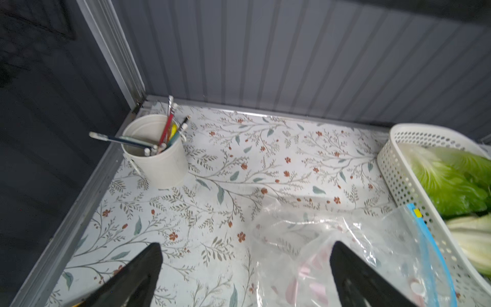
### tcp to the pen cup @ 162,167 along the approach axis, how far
20.4 cm

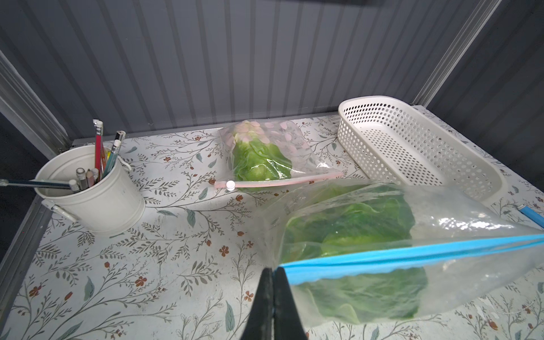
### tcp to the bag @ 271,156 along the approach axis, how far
28.1 cm

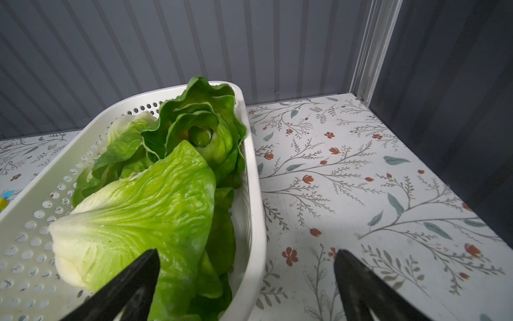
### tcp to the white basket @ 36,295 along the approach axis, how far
3.3 cm

